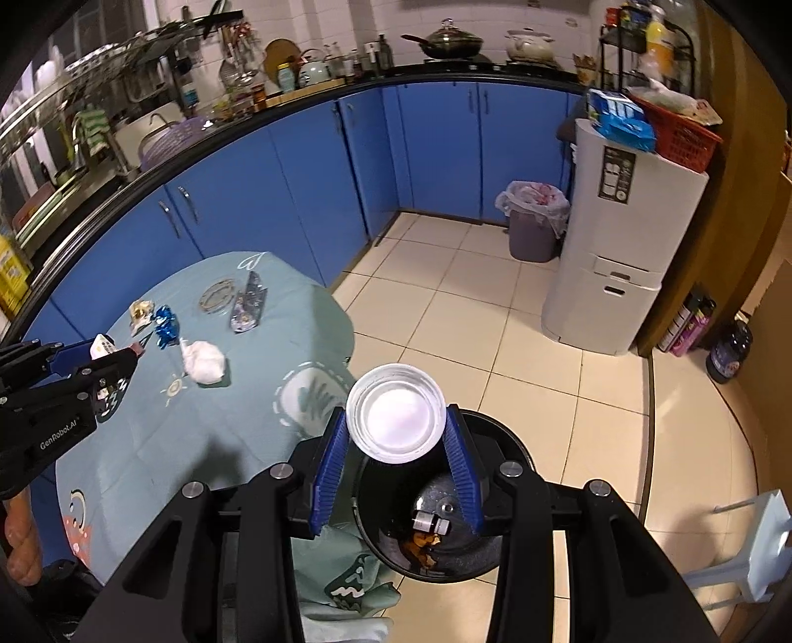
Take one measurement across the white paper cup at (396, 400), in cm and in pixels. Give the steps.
Real size ~ 4.1 cm
Endpoints: (396, 363), (396, 463)
Size in pixels = 463 - 363 = 100 px
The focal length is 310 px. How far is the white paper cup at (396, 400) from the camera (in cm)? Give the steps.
Distance from the camera = focal length * real size / size in pixels = 310 * 4.1 / 100 = 12.7 cm
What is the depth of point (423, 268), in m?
1.289
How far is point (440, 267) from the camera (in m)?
1.279
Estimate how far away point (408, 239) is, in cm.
145.0
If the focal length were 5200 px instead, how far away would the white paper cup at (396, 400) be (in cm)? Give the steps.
Distance from the camera = focal length * real size / size in pixels = 5200 * 4.1 / 100 = 213.2 cm
